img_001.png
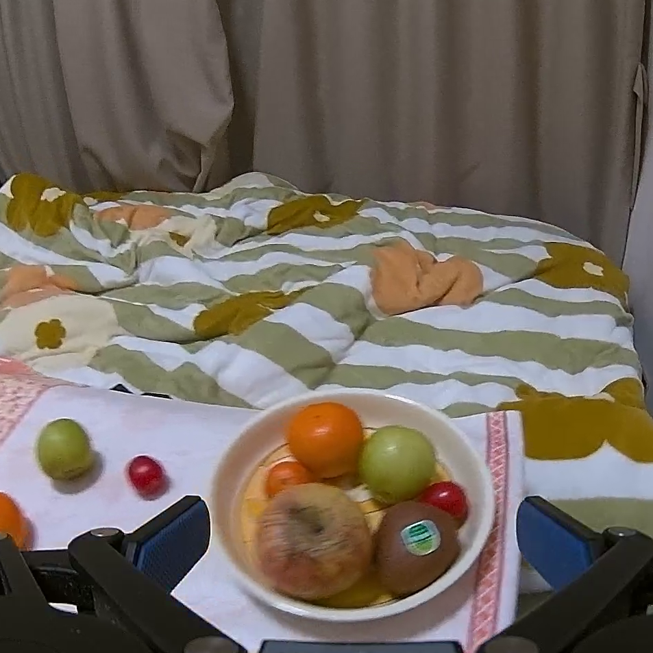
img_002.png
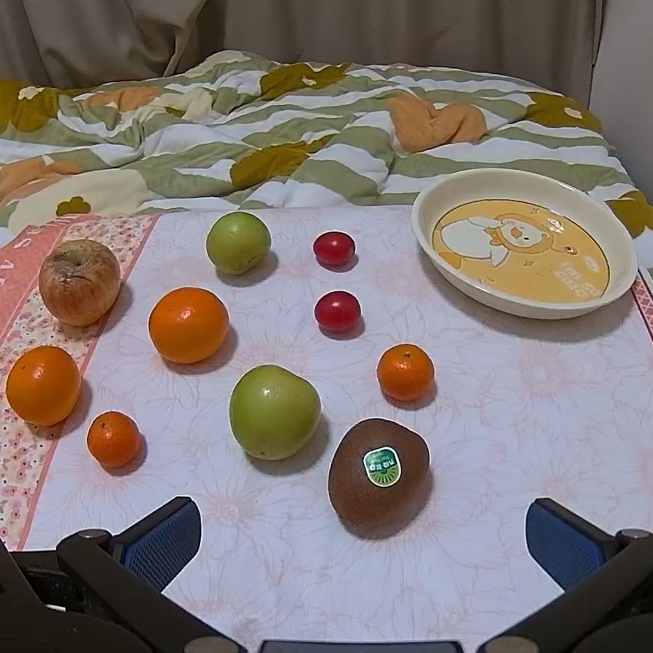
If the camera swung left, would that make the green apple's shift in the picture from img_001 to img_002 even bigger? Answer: no
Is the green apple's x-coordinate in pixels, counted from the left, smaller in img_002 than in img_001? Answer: yes
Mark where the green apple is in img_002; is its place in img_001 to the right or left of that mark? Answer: right
